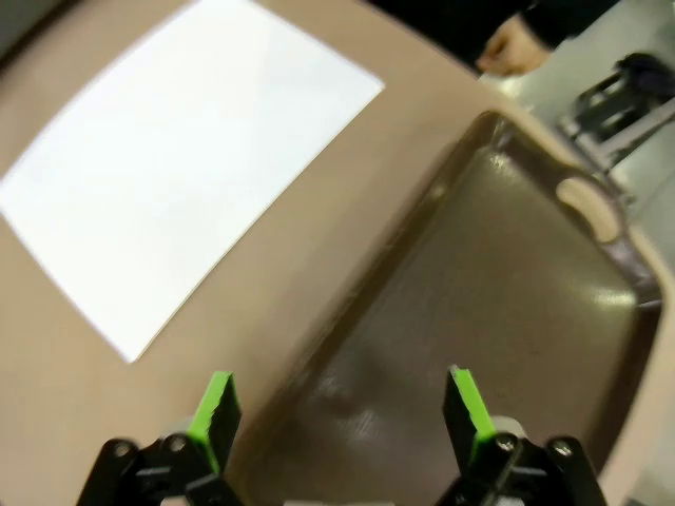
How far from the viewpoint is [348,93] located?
0.987 ft

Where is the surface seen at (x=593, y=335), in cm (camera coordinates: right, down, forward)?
(23.3, 6.6, 29.1)

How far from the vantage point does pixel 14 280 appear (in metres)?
0.226

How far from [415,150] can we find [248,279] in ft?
0.551

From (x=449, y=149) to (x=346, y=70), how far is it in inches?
4.49

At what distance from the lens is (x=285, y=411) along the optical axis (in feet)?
0.791

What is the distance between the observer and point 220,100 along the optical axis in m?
0.282

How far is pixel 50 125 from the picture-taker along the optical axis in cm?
25.3

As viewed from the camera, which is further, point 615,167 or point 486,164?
point 615,167

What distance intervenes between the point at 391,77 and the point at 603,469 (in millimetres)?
404

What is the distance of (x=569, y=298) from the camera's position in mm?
293

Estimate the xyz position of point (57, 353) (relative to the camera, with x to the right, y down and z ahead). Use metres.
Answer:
(-0.211, 0.067, 0.224)

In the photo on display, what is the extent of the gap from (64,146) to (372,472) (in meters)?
0.358

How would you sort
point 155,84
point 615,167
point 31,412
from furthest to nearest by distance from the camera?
point 615,167 > point 155,84 > point 31,412

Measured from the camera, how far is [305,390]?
0.808ft

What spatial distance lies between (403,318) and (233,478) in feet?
0.526

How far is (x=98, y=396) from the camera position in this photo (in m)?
0.225

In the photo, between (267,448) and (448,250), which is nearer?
(267,448)

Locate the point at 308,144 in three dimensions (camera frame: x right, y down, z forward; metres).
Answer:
(-0.024, -0.092, 0.286)

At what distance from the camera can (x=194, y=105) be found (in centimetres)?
27.8

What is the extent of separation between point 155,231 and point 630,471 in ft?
1.702

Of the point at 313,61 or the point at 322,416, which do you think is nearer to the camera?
the point at 322,416

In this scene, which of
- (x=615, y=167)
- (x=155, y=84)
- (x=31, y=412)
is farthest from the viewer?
(x=615, y=167)
